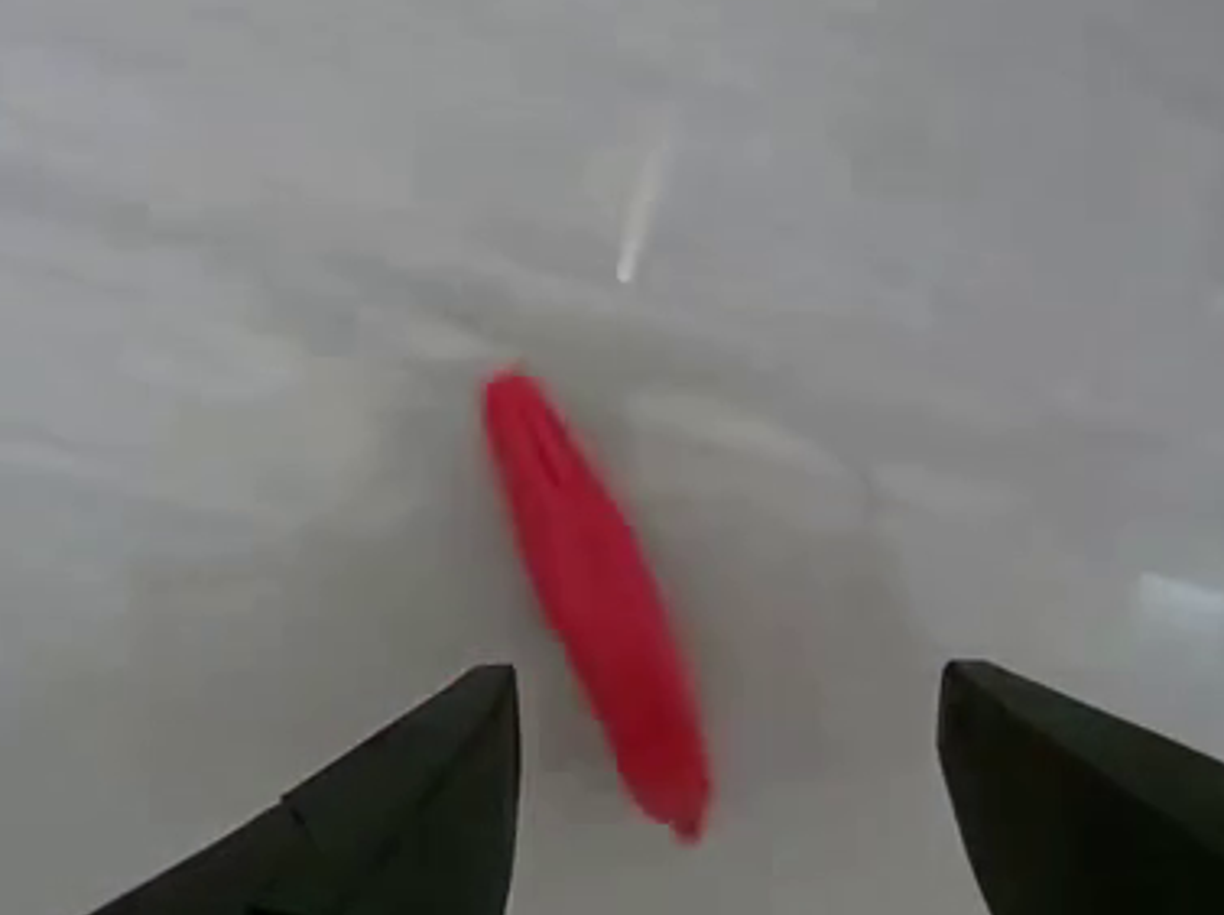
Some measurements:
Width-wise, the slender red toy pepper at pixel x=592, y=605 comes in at 0.015 metres.
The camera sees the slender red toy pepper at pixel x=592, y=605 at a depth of 0.127 metres.
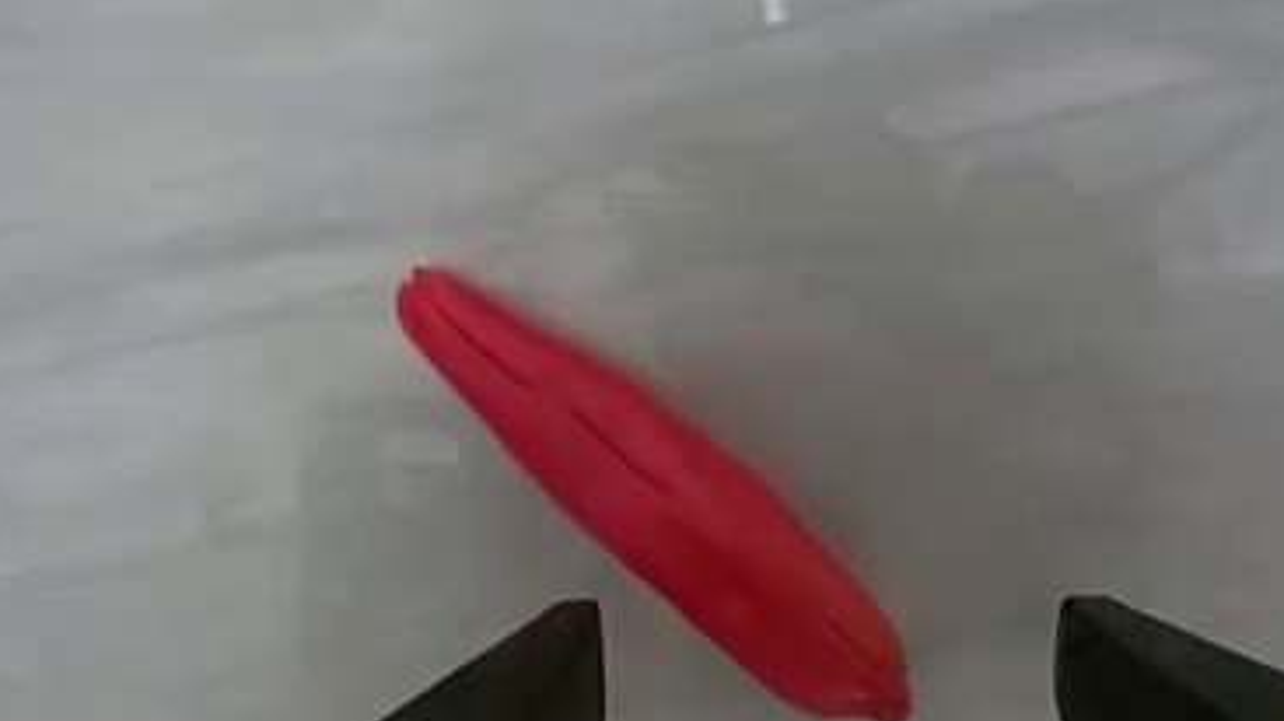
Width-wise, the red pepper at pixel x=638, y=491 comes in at 0.014 metres.
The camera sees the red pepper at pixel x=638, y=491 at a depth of 0.104 metres.
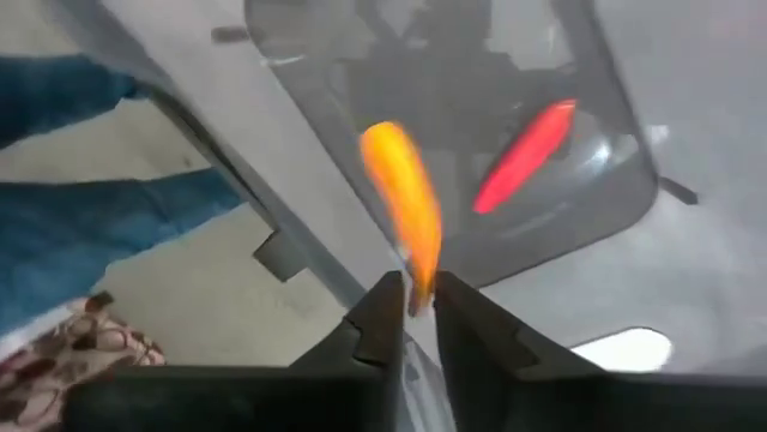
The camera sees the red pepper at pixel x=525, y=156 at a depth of 0.170 metres.
